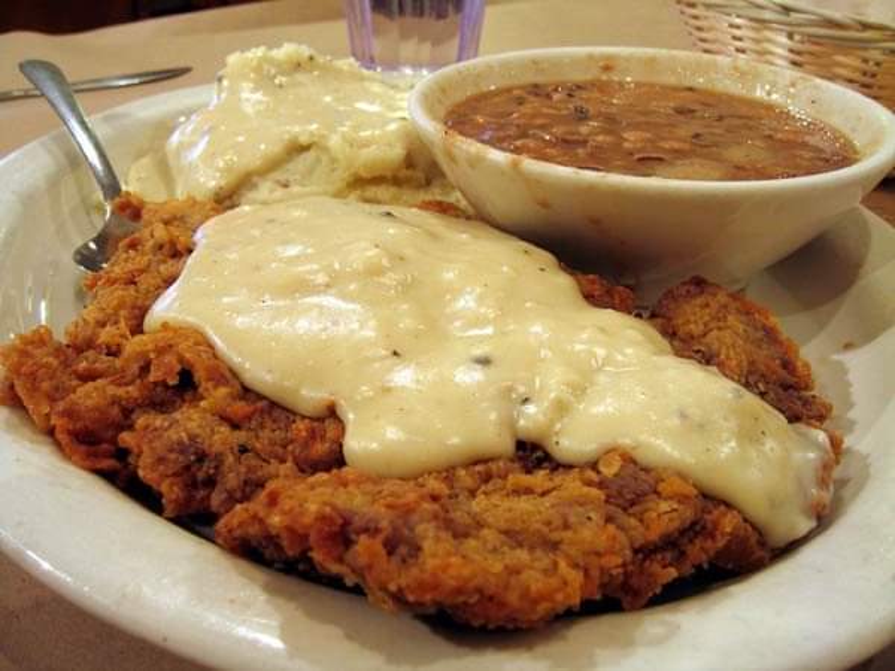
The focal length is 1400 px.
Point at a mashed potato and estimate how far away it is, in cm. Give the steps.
Pixel: (296, 137)
Edges: (132, 167), (415, 131)
Size in pixels = √((415 - 132)² + (167 - 131)²) = 285 px
True size ≈ 8.8 cm
Depth = focal length × true size / size in pixels = 1400 × 8.8 / 285 = 43.2 cm
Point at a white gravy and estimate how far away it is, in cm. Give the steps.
Pixel: (475, 352)
Edges: (188, 263), (821, 465)
Size in pixels = √((821 - 188)² + (465 - 263)²) = 664 px
True size ≈ 15.3 cm
Depth = focal length × true size / size in pixels = 1400 × 15.3 / 664 = 32.3 cm
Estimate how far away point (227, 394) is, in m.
0.320
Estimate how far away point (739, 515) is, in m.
0.301
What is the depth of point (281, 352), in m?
0.323
